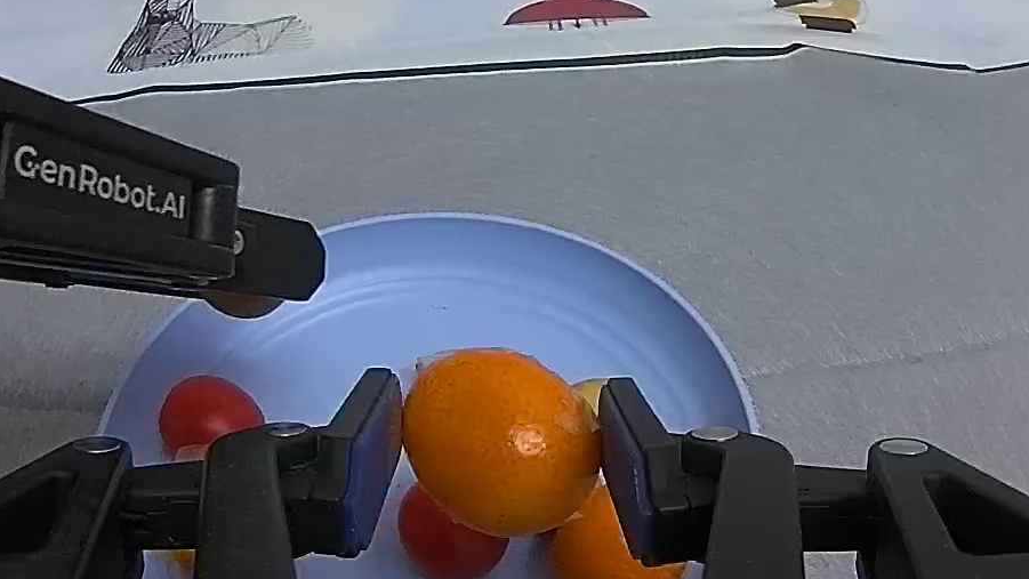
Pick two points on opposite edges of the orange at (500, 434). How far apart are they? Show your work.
Physical size ≈ 3.0 cm
Edges: (500, 350), (500, 536)
Size in the image = 536 - 350 = 186 px
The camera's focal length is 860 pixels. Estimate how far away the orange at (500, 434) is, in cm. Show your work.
Distance = focal length × physical size / size in the image = 860 × 3.0 / 186 = 13.9 cm
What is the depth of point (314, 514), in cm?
9.1
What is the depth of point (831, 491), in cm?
8.8
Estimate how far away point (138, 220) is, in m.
0.115
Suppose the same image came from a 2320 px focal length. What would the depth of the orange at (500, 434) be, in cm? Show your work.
Distance = focal length × physical size / size in the image = 2320 × 3.0 / 186 = 37.4 cm
